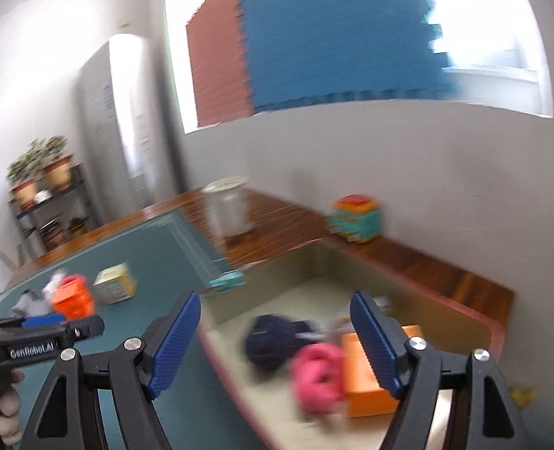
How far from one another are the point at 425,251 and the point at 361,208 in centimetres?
12.3

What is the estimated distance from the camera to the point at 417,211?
31.9 cm

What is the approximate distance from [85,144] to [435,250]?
2.07 meters

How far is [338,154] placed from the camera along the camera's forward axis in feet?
1.38

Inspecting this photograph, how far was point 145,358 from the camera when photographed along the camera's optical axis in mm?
63

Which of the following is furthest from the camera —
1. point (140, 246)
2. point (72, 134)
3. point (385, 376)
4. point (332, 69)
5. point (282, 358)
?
point (72, 134)

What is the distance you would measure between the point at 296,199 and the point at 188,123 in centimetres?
89.2

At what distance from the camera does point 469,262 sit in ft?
0.86

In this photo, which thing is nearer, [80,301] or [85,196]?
[80,301]

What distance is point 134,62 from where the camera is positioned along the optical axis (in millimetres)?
1050

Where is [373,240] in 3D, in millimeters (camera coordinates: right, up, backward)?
(160, -26, -387)

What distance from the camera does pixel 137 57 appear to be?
3.457 feet

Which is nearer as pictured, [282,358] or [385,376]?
[385,376]

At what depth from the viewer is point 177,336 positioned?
82 mm

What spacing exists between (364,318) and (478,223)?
26.8 centimetres

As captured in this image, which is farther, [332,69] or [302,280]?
[332,69]

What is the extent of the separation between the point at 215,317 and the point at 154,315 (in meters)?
0.11

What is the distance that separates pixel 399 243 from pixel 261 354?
0.29 m

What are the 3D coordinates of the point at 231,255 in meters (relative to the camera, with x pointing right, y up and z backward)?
(-0.079, -0.053, -0.419)

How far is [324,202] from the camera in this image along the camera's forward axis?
0.50 m

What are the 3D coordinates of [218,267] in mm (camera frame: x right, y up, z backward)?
(-95, -69, -386)

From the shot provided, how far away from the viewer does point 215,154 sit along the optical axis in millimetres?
941

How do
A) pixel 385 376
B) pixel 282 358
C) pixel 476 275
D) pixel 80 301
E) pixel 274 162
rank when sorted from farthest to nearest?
pixel 274 162, pixel 80 301, pixel 476 275, pixel 282 358, pixel 385 376
